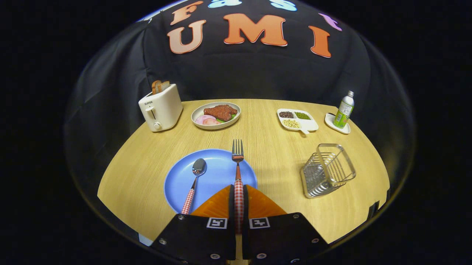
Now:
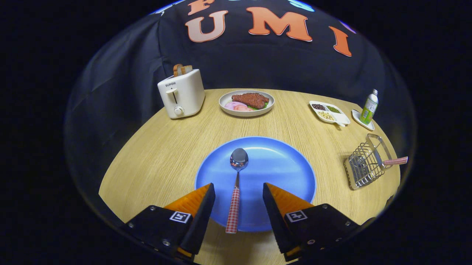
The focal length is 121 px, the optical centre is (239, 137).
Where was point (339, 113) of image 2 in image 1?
[308, 119]
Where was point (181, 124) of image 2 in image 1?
[160, 137]
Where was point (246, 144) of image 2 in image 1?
[206, 155]
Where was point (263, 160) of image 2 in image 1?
[219, 168]
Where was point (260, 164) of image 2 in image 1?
[216, 172]
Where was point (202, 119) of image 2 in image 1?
[177, 132]
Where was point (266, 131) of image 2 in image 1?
[227, 143]
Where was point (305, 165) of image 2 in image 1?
[251, 174]
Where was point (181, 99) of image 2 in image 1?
[158, 115]
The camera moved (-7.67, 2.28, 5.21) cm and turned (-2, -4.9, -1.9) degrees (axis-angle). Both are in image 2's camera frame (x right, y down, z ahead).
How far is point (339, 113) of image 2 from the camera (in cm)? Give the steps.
Match in image 1: (308, 119)
Lens distortion: too large to triangulate
Depth by eye ≈ 33.7 cm
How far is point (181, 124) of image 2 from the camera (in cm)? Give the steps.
Match in image 1: (160, 137)
Lens distortion: too large to triangulate
Depth by eye ≈ 36.3 cm
